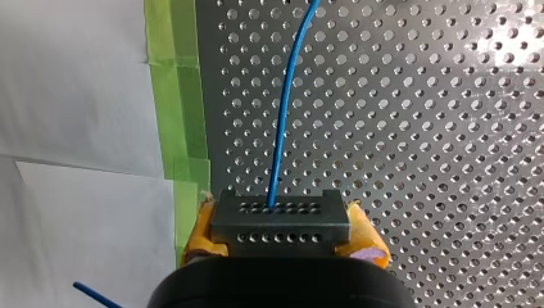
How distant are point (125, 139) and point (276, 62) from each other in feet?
0.594

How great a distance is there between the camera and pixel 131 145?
0.412 meters

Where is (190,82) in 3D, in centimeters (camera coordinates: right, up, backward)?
(-8.2, 8.0, -37.9)

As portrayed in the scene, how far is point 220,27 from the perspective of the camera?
35.9cm

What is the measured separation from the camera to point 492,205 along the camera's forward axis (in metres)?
0.373

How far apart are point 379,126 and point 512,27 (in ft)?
0.439

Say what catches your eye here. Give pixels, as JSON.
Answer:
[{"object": "blue cable", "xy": [284, 109]}, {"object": "grey connector block", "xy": [280, 214]}]

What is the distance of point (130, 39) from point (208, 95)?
0.092 meters

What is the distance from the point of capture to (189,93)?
0.382m

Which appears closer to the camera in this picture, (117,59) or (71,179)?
(117,59)

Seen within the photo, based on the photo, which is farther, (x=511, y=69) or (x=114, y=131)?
(x=114, y=131)

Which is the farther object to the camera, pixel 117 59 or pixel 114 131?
pixel 114 131

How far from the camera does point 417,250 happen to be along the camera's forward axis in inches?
15.72

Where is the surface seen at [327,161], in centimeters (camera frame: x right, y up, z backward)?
(5.4, 0.4, -38.3)

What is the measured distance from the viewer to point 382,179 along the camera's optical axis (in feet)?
1.248

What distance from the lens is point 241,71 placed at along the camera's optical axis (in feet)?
1.209

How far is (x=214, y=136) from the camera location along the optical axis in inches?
15.46

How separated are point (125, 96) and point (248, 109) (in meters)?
0.128
